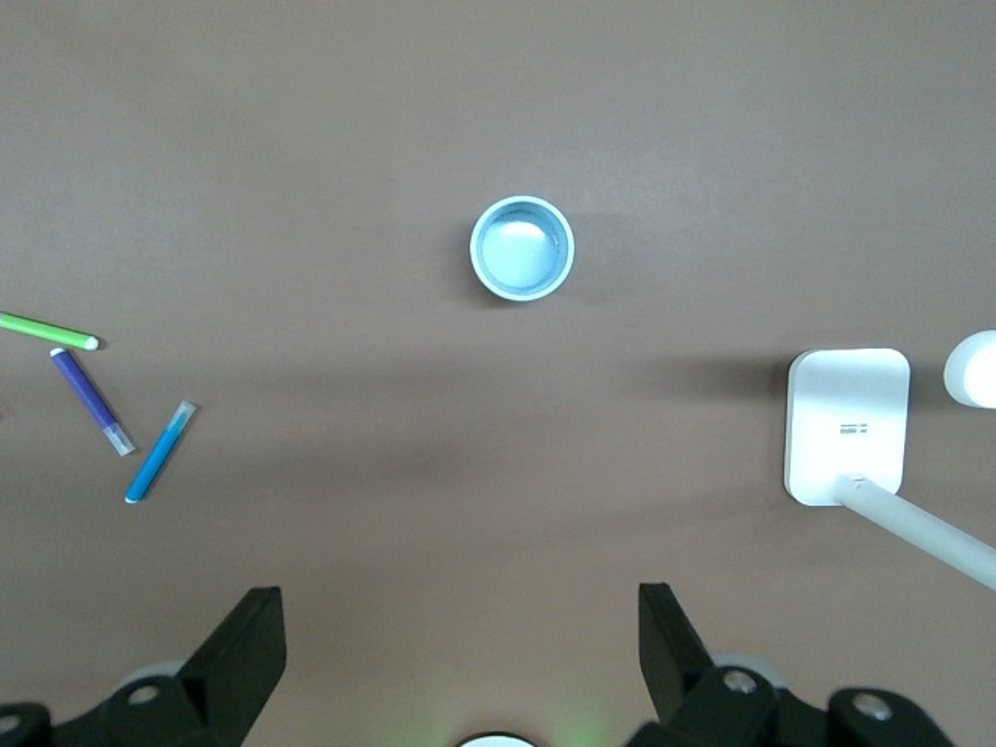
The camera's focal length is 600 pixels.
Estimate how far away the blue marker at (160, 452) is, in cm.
68.1
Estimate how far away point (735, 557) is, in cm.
66.7
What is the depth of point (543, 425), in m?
0.646
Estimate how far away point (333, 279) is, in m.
0.624
